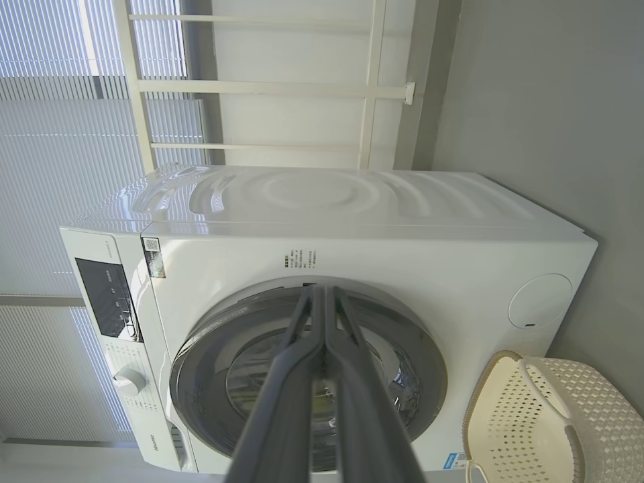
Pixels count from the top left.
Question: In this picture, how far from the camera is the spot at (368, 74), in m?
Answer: 1.010 meters

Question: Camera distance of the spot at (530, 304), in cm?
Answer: 50.6 centimeters

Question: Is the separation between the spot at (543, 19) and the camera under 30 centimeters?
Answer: No

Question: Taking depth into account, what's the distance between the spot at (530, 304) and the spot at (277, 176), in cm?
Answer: 50.6 centimeters

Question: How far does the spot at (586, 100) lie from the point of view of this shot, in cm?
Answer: 50.2 centimeters

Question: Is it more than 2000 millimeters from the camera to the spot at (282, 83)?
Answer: No

